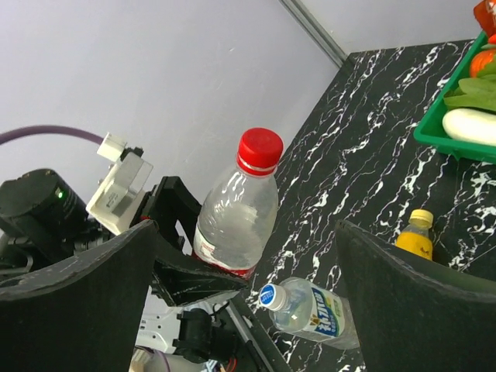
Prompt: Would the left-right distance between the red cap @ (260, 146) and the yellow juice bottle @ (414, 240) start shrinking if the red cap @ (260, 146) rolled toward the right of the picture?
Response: yes

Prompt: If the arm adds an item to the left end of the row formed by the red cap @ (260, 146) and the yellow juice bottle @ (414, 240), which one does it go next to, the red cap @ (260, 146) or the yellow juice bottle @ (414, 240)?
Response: the red cap

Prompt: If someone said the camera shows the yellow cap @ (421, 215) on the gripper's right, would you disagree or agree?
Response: agree

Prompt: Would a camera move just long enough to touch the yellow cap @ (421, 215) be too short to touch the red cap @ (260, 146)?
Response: no

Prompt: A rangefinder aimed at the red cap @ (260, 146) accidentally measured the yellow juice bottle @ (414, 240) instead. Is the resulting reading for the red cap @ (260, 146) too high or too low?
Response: too high

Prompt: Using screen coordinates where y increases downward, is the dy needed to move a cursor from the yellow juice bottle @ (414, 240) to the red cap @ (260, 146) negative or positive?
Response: negative

